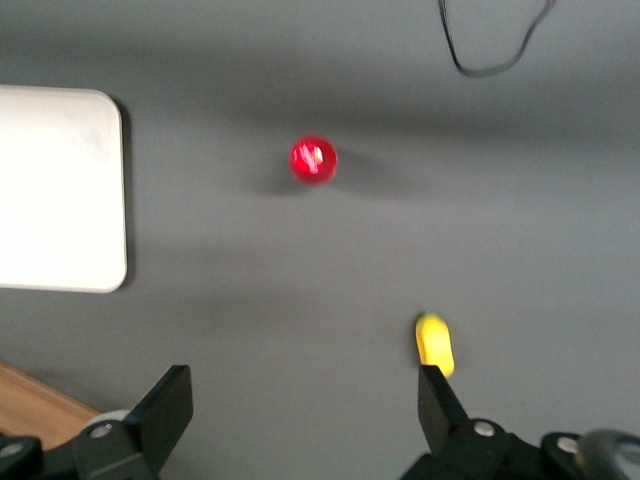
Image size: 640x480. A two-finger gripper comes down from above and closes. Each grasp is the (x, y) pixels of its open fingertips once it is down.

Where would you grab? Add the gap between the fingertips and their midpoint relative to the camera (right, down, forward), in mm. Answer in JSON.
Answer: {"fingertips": [[293, 187], [335, 133]], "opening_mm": 64, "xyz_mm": [-10, -75, 365]}

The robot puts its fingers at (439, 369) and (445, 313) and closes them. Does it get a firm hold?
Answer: Yes

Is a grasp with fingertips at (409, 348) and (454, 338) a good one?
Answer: Yes

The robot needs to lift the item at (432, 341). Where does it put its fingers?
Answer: [[410, 346], [453, 339]]

